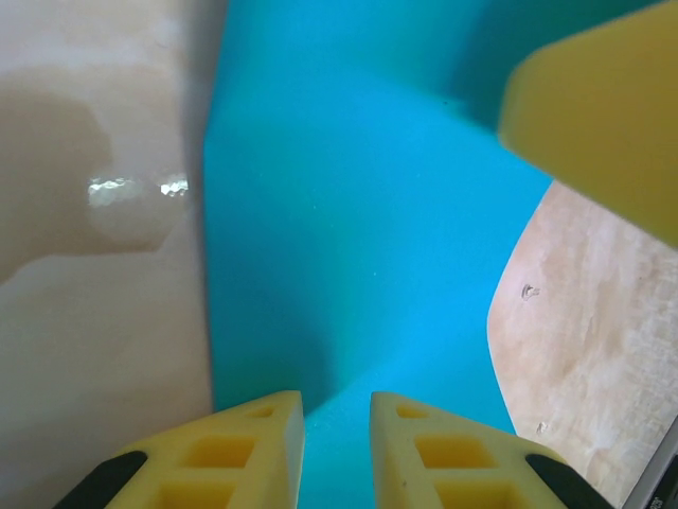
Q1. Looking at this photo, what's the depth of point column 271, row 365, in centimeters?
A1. 9.0 centimeters

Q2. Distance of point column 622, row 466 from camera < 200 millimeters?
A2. no

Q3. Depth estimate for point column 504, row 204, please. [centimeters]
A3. 13.4 centimeters

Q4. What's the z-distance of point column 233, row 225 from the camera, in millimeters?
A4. 78 millimeters

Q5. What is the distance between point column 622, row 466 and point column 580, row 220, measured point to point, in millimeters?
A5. 217 millimeters

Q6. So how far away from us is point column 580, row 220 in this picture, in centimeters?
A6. 18.1 centimeters

